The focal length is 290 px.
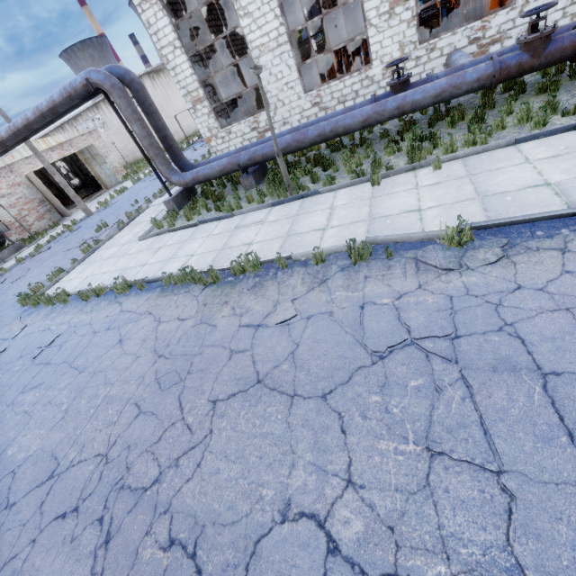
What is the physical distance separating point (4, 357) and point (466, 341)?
10841 mm

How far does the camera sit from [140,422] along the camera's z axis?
14.0 ft

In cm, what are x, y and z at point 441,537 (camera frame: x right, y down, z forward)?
(119, 194, 224)

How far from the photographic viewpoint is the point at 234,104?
17.2m

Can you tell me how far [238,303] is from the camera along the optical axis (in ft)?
18.1

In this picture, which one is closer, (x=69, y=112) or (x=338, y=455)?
(x=338, y=455)

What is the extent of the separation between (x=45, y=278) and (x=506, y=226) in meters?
16.0

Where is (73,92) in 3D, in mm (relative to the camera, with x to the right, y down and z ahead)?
(-7639, -6967, 10250)

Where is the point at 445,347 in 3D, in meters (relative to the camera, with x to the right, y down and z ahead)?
(1.83, 0.70, 3.35)

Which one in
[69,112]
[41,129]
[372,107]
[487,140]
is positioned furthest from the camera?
[41,129]

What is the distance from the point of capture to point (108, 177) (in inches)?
1100

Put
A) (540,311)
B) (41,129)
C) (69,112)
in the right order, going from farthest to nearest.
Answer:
(41,129) → (69,112) → (540,311)

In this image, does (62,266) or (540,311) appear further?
(62,266)

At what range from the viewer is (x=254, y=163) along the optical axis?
34.0ft

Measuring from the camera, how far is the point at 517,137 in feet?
20.4

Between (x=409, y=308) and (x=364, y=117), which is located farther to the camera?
(x=364, y=117)

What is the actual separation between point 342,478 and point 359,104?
1028 centimetres

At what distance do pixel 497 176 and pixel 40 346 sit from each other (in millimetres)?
11233

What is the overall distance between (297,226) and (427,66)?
9.05 metres

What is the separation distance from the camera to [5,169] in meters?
22.1

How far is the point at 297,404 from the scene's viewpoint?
3.54 m

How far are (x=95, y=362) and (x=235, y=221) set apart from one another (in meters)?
5.31

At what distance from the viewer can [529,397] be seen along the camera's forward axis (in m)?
2.68
